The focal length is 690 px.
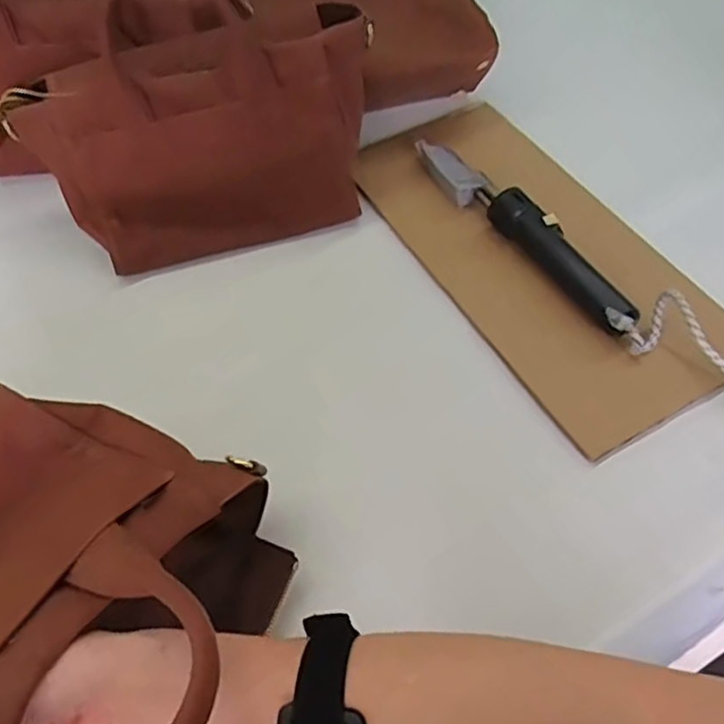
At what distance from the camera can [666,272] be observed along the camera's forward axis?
61.9 centimetres

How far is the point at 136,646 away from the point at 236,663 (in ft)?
0.159

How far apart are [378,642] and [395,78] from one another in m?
0.604

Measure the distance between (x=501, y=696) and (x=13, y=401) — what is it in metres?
0.320

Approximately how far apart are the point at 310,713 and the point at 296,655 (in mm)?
27

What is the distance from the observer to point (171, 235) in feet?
2.030

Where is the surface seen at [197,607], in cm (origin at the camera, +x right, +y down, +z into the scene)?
(-7.2, 10.7, 29.7)

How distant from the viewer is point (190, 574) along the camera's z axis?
1.421ft

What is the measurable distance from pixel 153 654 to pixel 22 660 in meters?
0.062

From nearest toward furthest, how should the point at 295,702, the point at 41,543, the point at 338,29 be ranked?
the point at 295,702 → the point at 41,543 → the point at 338,29

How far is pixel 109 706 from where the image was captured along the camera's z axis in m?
0.306

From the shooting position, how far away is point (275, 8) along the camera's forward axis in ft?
2.319

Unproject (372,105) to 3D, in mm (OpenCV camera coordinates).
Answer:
(11, -283, 754)

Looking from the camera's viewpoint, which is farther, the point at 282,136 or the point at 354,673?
the point at 282,136

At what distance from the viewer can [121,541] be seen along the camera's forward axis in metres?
0.345

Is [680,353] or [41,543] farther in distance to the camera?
[680,353]

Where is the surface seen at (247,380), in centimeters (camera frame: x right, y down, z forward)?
(-9.1, 1.4, 54.2)

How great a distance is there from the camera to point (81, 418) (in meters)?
0.421

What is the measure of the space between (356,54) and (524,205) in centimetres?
19.5

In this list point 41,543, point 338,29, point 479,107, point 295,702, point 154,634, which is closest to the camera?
point 295,702

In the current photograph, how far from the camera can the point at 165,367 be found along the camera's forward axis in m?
0.545

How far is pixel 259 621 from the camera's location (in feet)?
1.429

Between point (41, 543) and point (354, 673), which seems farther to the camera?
point (41, 543)
